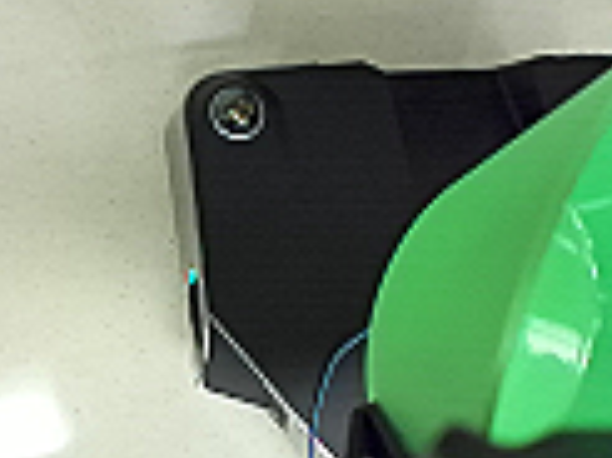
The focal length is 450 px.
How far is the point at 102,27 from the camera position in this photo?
2.449ft

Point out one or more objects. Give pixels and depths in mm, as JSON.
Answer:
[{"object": "green bowl", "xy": [589, 271], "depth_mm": 192}]

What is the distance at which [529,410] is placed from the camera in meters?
0.18

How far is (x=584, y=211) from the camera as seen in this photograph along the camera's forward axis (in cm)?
18.6

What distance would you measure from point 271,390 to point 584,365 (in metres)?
0.26

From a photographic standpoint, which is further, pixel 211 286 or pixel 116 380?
pixel 116 380

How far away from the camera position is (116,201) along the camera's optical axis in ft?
2.36

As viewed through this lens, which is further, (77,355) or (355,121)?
(77,355)

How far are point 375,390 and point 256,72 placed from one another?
40.1 cm

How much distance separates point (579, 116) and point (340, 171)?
1.164 ft

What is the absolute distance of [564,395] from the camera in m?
0.19

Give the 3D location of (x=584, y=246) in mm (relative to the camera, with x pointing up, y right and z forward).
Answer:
(-7, 118, 190)

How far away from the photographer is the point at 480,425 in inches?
3.80

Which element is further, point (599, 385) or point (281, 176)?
point (281, 176)

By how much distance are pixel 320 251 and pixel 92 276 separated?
1.450 ft

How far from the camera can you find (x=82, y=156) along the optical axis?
2.357 ft

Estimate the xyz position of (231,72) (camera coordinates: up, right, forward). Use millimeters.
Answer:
(161, -76, 462)

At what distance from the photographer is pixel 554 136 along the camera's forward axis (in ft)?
0.35
